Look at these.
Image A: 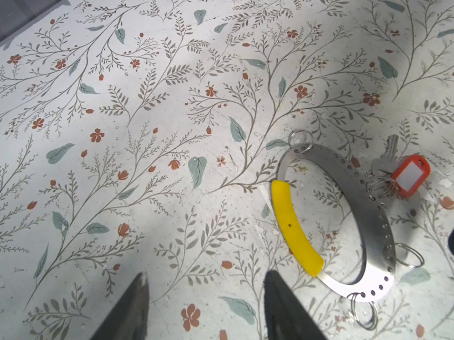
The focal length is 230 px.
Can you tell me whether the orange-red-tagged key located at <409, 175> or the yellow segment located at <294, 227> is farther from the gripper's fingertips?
the orange-red-tagged key

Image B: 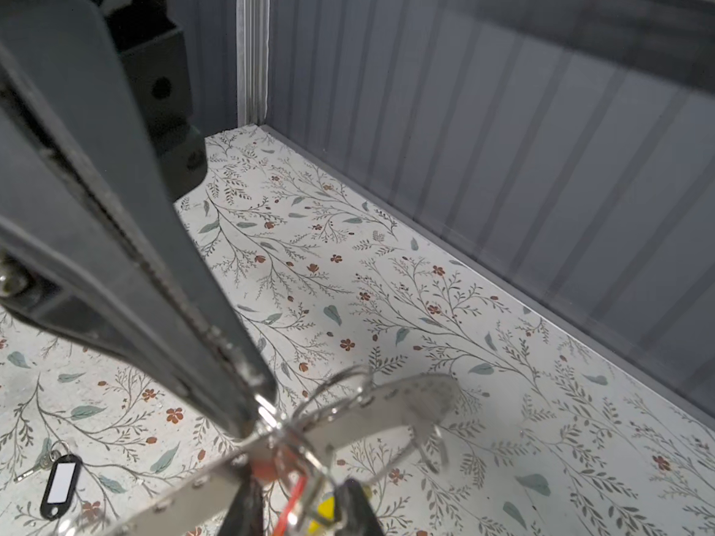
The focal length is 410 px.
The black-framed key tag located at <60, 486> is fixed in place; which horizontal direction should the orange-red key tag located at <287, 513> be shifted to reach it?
left

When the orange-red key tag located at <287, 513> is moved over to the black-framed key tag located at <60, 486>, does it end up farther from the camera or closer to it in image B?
farther

